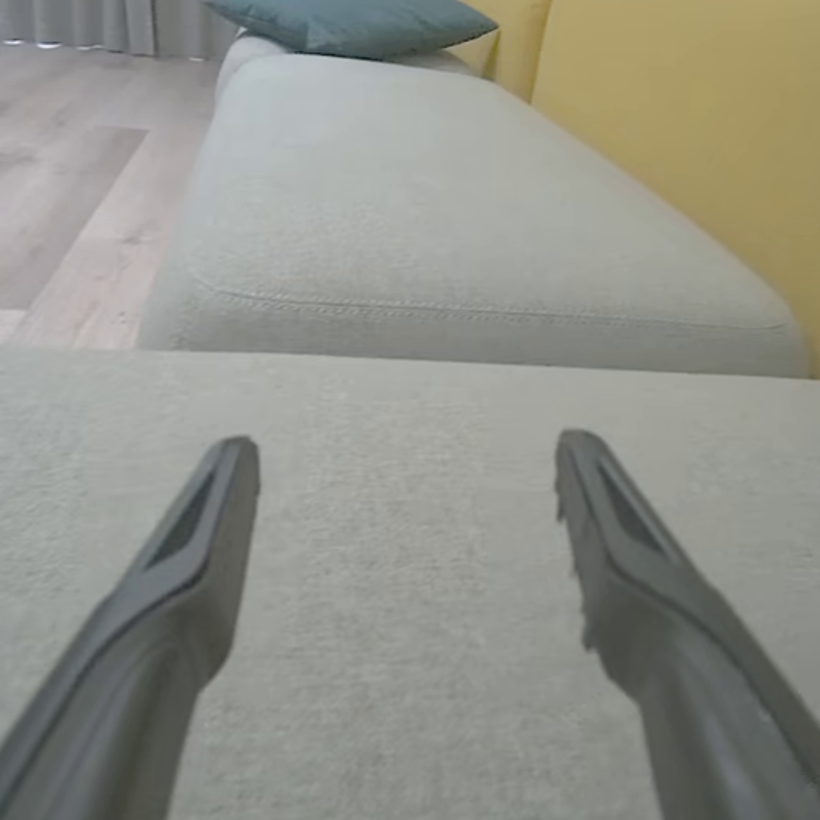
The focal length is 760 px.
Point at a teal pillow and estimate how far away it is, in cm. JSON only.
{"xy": [372, 16], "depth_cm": 152.7}
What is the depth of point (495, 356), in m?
0.583
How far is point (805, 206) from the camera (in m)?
0.719
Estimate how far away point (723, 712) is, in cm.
6.5
